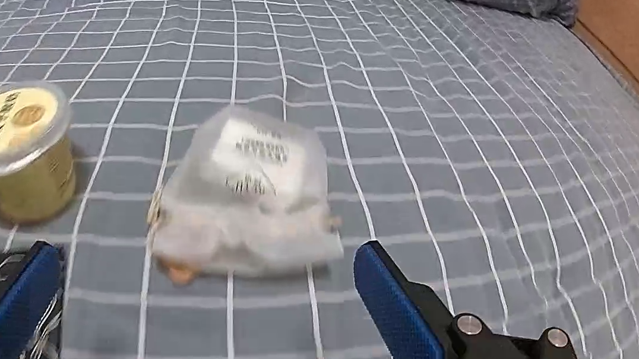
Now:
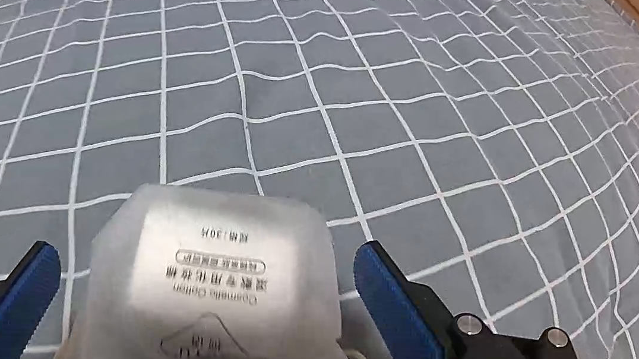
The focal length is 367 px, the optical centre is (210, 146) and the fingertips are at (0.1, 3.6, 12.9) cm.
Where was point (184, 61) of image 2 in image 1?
[249, 65]
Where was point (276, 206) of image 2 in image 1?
[297, 127]
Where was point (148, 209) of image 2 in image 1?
[228, 117]
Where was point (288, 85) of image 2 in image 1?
[315, 90]
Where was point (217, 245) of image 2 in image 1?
[264, 137]
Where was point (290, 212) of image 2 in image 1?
[305, 131]
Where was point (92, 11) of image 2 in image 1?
[184, 25]
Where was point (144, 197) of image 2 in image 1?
[227, 112]
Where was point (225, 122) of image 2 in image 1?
[272, 100]
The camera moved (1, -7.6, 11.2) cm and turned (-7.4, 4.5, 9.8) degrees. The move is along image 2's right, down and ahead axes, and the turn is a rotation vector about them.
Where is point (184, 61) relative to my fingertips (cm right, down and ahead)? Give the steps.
Same point in image 1: (249, 65)
Lens distortion: small
Corrected for the turn = (249, 65) rotated by (7.4, -4.5, -9.8) degrees = (202, 11)
Shift in y = 11 - 61 = -50 px
Pixels from centre = 11 - 146 = -135 px
Depth = (focal length · move down - pixels from centre · move ahead) / shift = (367 · (-7.6) - (-135) · 11.2) / (-50) = (-2789.2 - (-1512)) / (-50) = -1277.2 / (-50) = 25.5 cm
Right of the camera ≈ -1.8 cm
Down from the camera ≈ -6.1 cm
From the fingertips = (right, down, depth) - fingertips = (-1.8, -6.1, 25.5) - (0.1, 3.6, 12.9) = (-1.9, -9.7, 12.6) cm
Between the fingers? no
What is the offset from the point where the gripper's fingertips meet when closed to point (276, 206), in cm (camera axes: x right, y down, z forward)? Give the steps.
Same point in image 1: (297, 127)
Lens distortion: small
Corrected for the turn = (297, 127) rotated by (7.4, -4.5, -9.8) degrees = (260, 68)
Shift in y = 68 - 206 = -138 px
Pixels from centre = 68 - 146 = -78 px
Depth = (focal length · move down - pixels from centre · move ahead) / shift = (367 · (-7.6) - (-78) · 11.2) / (-138) = (-2789.2 - (-873.6)) / (-138) = -1915.6 / (-138) = 13.9 cm
Right of the camera = (x - centre x) · depth / focal length = (276 - 210) · 13.9 / 367 = 2.5 cm
Down from the camera = (y - centre y) · depth / focal length = (206 - 146) · 13.9 / 367 = 2.3 cm
From the fingertips = (right, down, depth) - fingertips = (2.5, 2.3, 13.9) - (0.1, 3.6, 12.9) = (2.4, -1.3, 1.0) cm
Between the fingers? maybe
